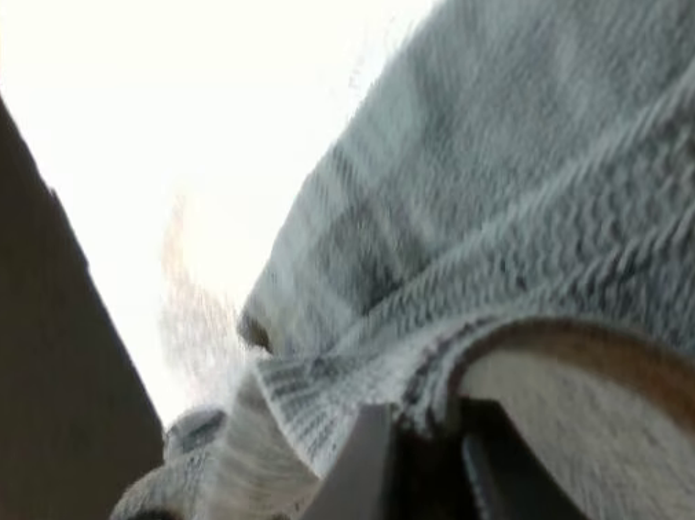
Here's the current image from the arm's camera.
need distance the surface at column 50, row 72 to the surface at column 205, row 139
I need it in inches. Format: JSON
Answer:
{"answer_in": 9.8}
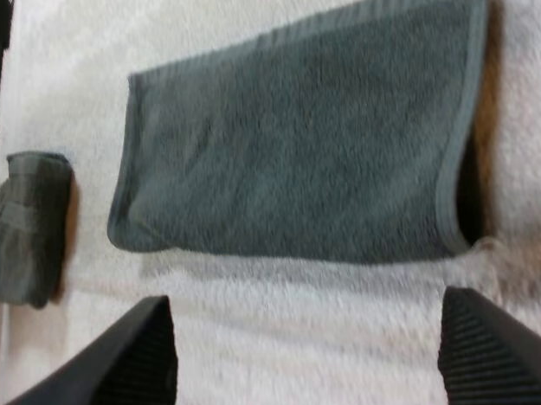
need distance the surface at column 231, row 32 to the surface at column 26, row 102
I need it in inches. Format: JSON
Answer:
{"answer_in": 14.0}
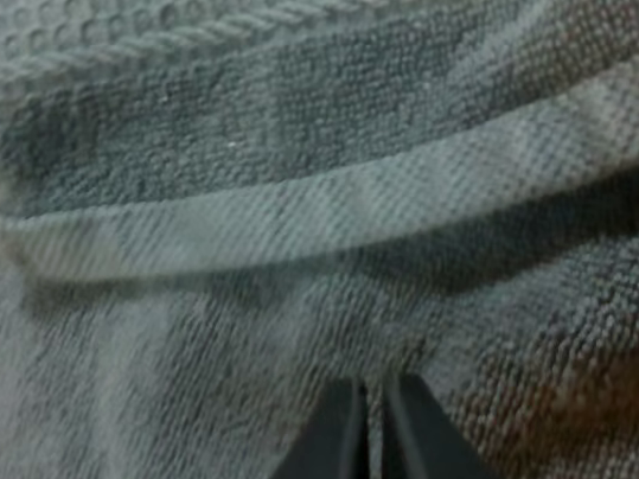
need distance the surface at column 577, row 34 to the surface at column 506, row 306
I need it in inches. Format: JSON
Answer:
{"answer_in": 2.1}
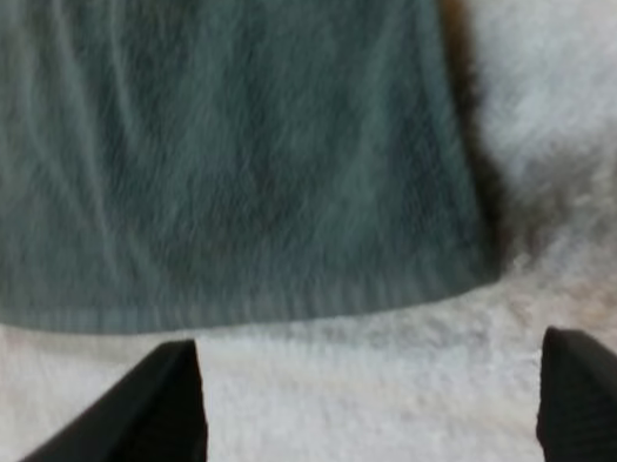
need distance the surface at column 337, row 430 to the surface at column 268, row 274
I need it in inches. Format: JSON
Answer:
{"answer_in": 2.2}
